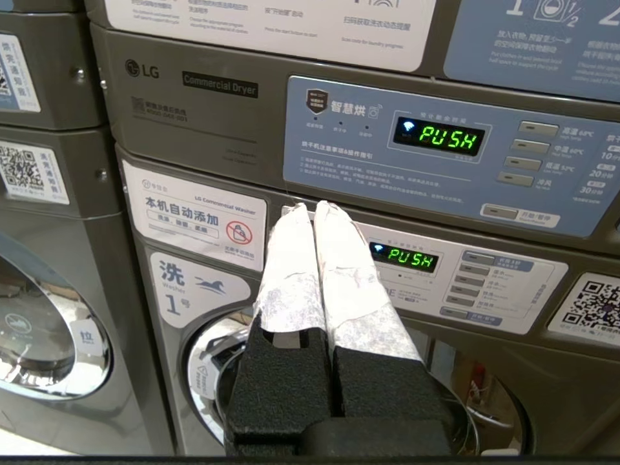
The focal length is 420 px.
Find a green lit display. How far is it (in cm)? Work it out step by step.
Pixel: (447, 137)
Endpoints: (394, 129), (482, 143)
Size in the image = √((482 − 394)² + (143 − 129)²) = 89 px
Real size ≈ 7.1 cm
Distance from the camera = focal length × real size / size in the image = 420 × 7.1 / 89 = 33.5 cm
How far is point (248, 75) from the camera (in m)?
0.367
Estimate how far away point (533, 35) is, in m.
0.287
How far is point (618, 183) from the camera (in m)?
0.330
